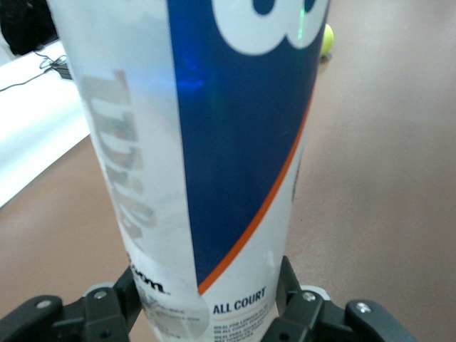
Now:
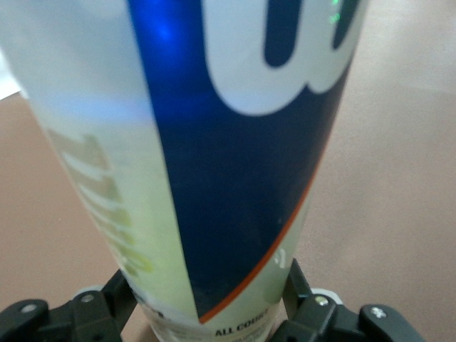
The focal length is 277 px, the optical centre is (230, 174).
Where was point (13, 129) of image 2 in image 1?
[58, 205]
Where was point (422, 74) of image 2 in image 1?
[416, 105]
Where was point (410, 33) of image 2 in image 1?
[401, 57]
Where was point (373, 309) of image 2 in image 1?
on the gripper
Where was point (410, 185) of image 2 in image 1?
[413, 232]
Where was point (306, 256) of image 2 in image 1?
hidden
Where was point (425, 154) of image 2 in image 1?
[425, 197]
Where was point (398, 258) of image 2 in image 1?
[408, 307]
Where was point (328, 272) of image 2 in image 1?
hidden
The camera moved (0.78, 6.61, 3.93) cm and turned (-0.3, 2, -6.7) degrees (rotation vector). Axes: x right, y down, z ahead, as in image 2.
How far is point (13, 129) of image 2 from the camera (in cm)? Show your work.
Same point in image 1: (58, 205)
Lens distortion: small
With the camera's turn undone = (58, 205) rotated by (0.3, -2, 6.7) degrees = (42, 183)
Disparity in y = 183 - 129 = 54 px
Pixels from centre = 183 - 174 = 9 px
Depth = (focal length * move down - pixels from centre * move ahead) / disparity = (277 * 6.61 - 9 * 3.93) / 54 = (1830.97 - 35.37) / 54 = 1795.6 / 54 = 33.3 cm
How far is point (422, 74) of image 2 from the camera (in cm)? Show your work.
Same point in image 1: (416, 105)
Lens distortion: small
With the camera's turn undone = (416, 105) rotated by (0.3, -2, 6.7) degrees = (409, 126)
Disparity in y = 126 - 74 = 52 px
Pixels from centre = 126 - 174 = -48 px
Depth = (focal length * move down - pixels from centre * move ahead) / disparity = (277 * 6.61 - (-48) * 3.93) / 52 = (1830.97 - (-188.64)) / 52 = 2019.61 / 52 = 38.8 cm
